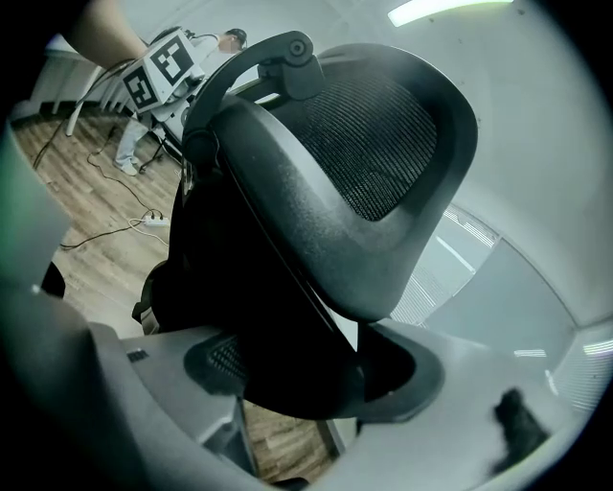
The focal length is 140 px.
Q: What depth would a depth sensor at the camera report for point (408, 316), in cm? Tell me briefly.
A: 106.5 centimetres, roughly.
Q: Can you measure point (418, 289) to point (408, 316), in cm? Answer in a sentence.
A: I get 27.2 centimetres.
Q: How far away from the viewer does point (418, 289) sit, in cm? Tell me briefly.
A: 113.1 centimetres, roughly.
